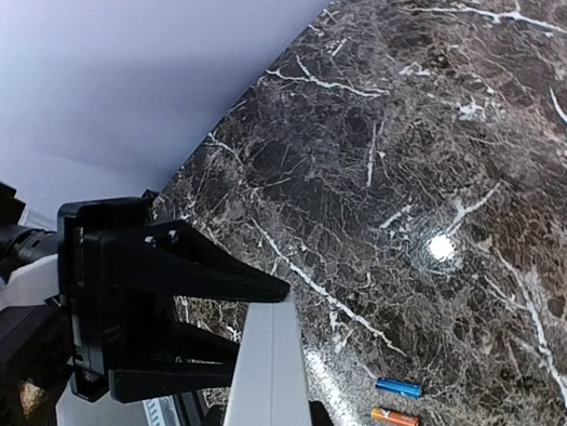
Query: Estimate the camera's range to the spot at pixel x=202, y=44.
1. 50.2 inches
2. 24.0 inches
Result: 2.
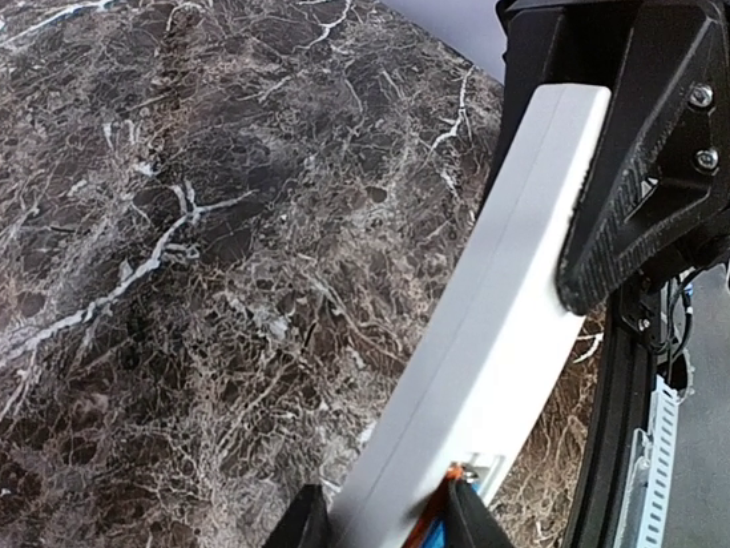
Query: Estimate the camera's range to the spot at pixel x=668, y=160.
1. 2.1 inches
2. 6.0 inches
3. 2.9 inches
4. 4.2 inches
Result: 4.
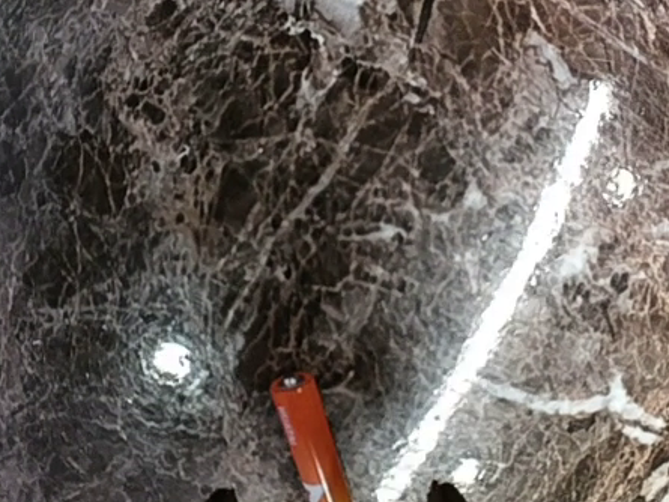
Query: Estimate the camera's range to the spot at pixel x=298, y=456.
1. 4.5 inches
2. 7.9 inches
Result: 1.
